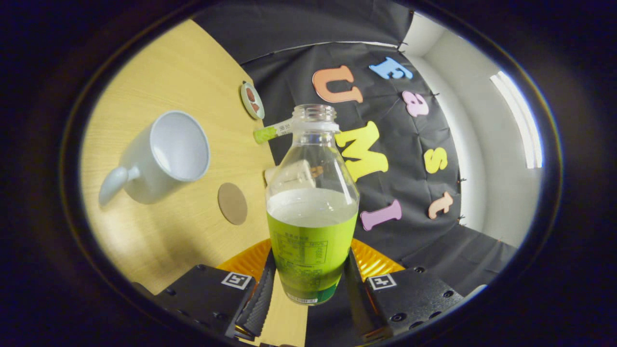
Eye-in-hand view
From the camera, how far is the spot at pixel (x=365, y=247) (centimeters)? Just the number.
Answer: 11.7
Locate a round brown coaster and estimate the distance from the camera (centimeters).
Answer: (x=232, y=203), 29.9 cm
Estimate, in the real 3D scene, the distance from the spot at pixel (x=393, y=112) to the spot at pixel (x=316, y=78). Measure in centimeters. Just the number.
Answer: 51.9
